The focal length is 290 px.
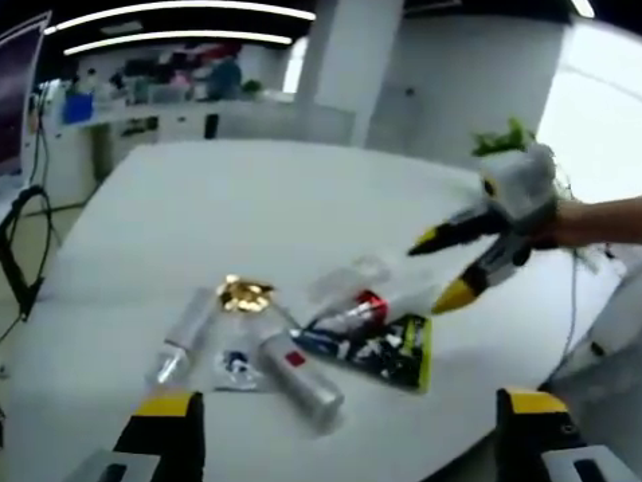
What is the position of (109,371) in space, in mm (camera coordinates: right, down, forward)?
(-206, 115, 195)

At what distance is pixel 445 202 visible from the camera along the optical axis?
82.7 cm

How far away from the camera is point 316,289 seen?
337mm

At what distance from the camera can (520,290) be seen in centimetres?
44.9

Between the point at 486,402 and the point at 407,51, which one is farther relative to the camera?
the point at 407,51

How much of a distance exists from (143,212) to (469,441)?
0.595 meters

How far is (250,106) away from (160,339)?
4.308ft

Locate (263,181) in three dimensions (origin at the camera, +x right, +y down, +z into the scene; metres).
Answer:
(-0.138, -0.144, 0.673)

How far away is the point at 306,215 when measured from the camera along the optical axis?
1.779 ft

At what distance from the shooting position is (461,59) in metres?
2.237

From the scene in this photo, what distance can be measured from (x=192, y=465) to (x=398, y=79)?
145.97 inches

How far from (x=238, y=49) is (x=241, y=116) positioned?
4.121 meters

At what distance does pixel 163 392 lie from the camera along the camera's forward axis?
18.5cm

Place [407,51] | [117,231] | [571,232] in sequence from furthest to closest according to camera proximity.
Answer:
[407,51] → [117,231] → [571,232]

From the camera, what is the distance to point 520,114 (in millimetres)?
1855

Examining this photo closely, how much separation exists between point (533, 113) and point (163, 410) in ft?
9.006

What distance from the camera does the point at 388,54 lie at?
8.041ft

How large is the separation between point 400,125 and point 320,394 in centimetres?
339.5

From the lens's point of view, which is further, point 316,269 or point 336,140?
point 336,140

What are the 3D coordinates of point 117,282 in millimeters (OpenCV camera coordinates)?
(-264, 45, 297)

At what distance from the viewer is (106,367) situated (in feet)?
0.647

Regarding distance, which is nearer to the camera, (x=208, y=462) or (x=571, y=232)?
(x=208, y=462)

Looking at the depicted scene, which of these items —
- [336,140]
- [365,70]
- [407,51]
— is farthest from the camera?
[407,51]
